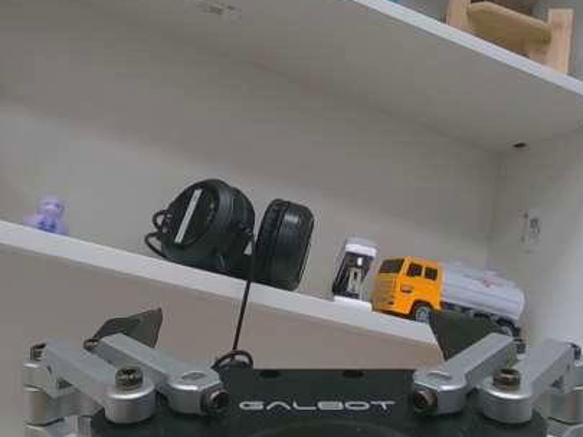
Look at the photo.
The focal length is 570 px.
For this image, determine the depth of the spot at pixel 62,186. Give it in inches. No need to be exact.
Approximately 28 in.
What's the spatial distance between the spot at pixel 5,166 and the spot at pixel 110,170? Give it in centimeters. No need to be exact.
Approximately 13 cm.
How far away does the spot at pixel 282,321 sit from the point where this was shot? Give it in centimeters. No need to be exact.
Approximately 79 cm.
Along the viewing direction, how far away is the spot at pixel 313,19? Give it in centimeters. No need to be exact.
Approximately 67 cm.
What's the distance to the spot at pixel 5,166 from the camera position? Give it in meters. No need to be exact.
Approximately 0.69 m.
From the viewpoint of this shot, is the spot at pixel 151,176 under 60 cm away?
Nope.
